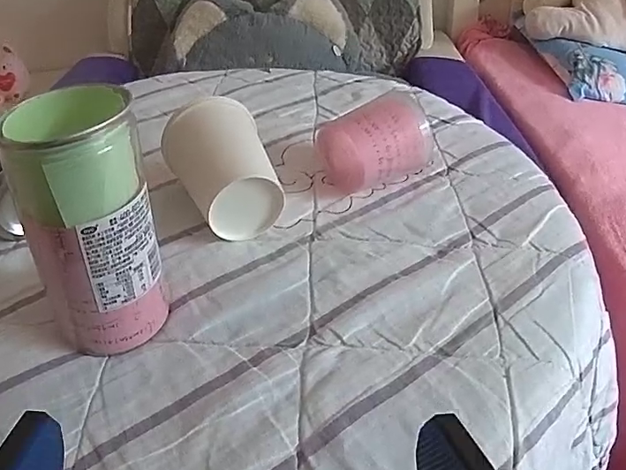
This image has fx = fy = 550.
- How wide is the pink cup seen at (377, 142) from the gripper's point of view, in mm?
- 56 mm
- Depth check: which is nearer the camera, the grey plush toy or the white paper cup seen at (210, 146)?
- The white paper cup
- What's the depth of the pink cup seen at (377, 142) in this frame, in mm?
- 366 mm
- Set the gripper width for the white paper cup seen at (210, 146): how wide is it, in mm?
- 58 mm
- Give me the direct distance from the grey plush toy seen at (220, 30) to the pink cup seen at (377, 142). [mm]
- 803 mm
